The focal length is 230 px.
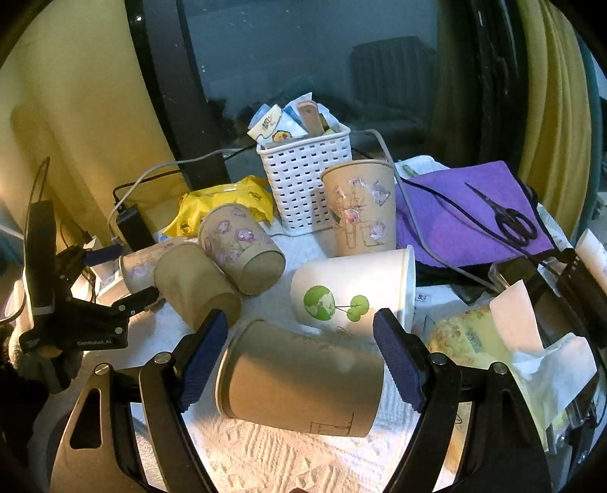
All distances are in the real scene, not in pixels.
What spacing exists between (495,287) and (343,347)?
0.137 meters

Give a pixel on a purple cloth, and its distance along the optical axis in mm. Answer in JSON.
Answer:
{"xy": [442, 231], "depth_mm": 205}

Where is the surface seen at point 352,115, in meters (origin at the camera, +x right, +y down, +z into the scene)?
(0.120, -0.310, 0.475)

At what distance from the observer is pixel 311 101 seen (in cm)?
21.6

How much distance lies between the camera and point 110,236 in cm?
27.3

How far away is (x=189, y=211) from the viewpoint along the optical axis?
26.8 cm

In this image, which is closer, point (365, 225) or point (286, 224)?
point (365, 225)

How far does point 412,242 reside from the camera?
213mm

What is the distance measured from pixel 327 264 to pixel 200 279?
0.107m

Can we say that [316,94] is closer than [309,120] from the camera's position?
No

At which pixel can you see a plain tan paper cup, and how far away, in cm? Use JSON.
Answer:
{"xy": [300, 383], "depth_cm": 10.3}

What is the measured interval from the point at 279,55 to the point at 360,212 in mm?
365

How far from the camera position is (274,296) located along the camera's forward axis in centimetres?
22.5

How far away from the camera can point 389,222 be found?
7.57 inches

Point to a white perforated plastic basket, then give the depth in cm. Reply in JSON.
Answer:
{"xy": [304, 178], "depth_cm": 24.4}

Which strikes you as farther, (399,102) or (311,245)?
(399,102)

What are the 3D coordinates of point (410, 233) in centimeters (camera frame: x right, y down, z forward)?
(11.1, -1.5, 21.8)

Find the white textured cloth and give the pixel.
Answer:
[266,459]

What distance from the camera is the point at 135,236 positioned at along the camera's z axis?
0.264m

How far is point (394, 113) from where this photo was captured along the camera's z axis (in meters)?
0.526

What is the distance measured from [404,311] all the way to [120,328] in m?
0.217
